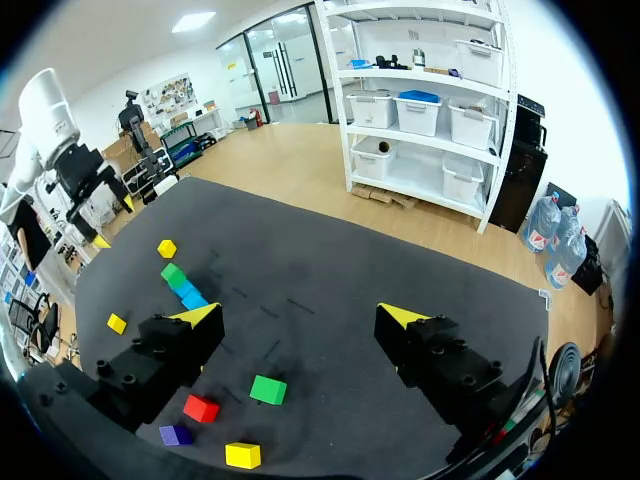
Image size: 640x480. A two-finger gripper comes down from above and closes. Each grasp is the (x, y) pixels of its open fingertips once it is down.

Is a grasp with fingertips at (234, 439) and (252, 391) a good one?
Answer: No

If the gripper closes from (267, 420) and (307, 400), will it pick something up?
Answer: No

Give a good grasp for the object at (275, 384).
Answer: [[260, 416], [284, 365]]

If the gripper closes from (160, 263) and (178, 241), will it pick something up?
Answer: Yes

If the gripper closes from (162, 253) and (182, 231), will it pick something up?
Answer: No

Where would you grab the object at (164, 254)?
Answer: [[161, 260], [178, 243]]

